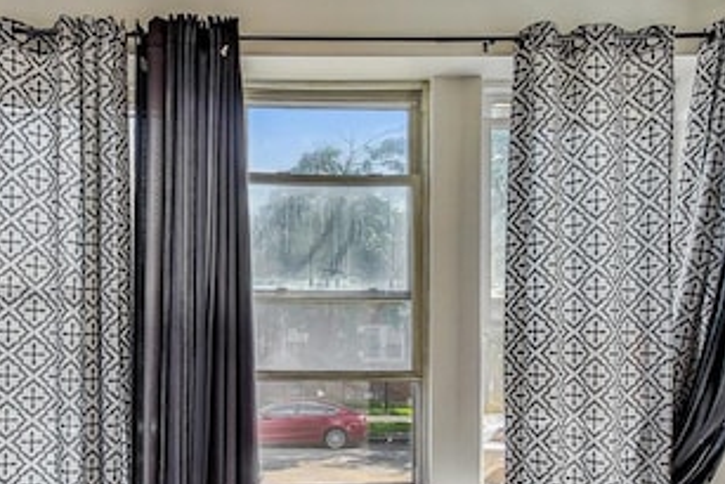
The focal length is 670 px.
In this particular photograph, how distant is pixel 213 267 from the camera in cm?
221

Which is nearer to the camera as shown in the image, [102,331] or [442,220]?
[102,331]

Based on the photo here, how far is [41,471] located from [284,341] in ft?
3.13

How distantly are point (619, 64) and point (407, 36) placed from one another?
733 millimetres

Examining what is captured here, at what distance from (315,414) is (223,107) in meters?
1.16

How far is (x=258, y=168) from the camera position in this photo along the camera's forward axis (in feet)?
8.47

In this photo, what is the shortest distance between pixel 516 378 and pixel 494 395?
240 mm

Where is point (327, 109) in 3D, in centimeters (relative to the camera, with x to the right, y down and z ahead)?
(-15, -49, 267)

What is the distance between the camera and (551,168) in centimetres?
239

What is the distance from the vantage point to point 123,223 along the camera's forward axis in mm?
2195

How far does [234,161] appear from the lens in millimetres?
2278

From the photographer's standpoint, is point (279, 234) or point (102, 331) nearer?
point (102, 331)

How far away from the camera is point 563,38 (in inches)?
96.6

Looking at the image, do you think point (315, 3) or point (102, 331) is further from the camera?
point (315, 3)

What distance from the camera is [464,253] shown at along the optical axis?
2.53 metres

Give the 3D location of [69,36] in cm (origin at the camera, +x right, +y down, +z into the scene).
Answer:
(-98, -66, 228)

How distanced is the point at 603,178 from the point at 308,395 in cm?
130

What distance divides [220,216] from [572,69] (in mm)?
1301

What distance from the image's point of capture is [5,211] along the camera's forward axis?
2.18 m

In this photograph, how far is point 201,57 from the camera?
2.32 m

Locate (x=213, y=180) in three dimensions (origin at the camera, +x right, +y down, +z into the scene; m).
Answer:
(-0.50, -0.19, 2.25)
